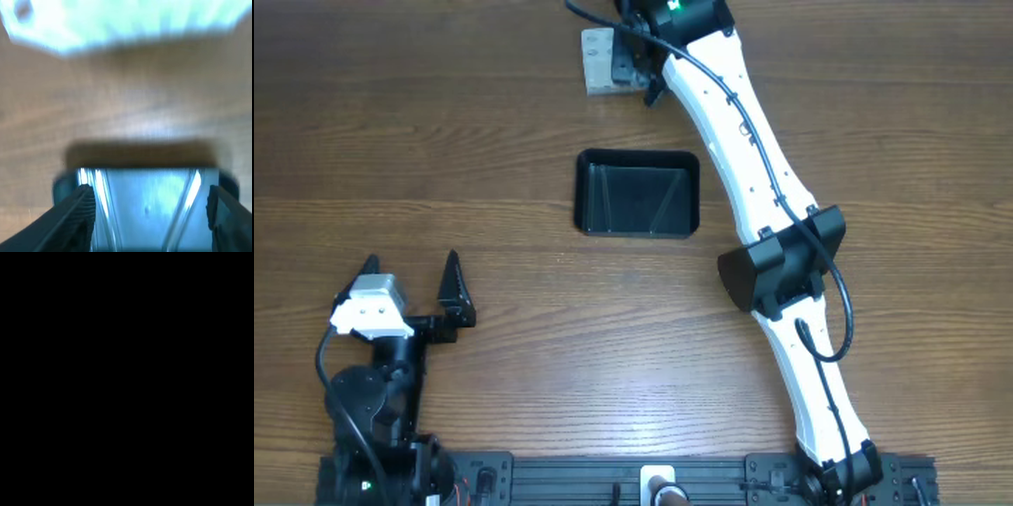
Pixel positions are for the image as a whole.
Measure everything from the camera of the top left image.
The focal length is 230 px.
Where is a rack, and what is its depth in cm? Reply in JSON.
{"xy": [124, 22], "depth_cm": 20.6}
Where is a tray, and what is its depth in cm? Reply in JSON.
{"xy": [146, 168], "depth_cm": 25.8}
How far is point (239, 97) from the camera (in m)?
0.243
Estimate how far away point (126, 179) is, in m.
0.261
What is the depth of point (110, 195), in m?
0.264
